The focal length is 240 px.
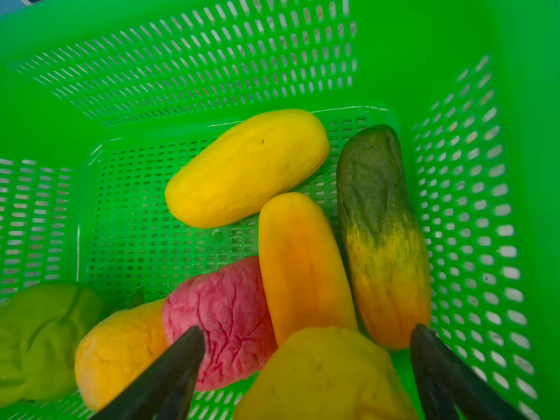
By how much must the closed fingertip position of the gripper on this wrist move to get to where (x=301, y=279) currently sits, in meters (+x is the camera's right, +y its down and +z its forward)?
(0.003, -0.012, 0.035)

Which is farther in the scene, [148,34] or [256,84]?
[256,84]

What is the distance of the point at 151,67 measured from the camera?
0.575 ft

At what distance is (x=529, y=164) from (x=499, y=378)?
0.088 metres

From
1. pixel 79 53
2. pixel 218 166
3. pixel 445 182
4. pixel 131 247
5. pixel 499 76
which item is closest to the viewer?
pixel 499 76

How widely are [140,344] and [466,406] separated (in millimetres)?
167

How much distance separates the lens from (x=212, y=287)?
13.5 cm

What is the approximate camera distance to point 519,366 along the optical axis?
85mm

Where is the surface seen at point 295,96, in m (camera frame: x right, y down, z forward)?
(0.013, -0.084, 0.182)

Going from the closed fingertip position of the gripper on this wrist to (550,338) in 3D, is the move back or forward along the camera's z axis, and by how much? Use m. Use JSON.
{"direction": "back", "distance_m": 0.022}

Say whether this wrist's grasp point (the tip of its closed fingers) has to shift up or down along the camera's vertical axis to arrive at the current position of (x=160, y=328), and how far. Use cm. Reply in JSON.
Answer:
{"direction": "down", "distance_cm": 2.3}

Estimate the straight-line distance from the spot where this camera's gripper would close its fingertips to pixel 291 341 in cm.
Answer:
0.8

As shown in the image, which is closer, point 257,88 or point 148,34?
point 148,34

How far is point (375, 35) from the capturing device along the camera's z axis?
0.422 feet

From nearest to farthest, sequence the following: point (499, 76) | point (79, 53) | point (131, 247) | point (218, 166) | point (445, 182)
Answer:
point (499, 76) < point (445, 182) < point (218, 166) < point (79, 53) < point (131, 247)

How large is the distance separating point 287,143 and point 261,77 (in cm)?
6.5

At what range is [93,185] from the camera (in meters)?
0.258

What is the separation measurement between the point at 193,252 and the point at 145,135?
122 millimetres

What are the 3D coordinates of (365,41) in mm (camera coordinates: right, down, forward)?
(52, -96, 135)

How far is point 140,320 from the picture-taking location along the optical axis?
0.161 meters

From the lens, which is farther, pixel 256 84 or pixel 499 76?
pixel 256 84

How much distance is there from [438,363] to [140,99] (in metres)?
0.251

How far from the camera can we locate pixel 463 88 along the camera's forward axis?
103mm

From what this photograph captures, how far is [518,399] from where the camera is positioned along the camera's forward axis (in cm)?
8.6

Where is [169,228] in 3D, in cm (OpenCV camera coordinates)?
(-9.7, 1.5, 22.2)

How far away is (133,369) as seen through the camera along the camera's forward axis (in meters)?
0.153

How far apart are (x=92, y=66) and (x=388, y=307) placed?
24.7 cm
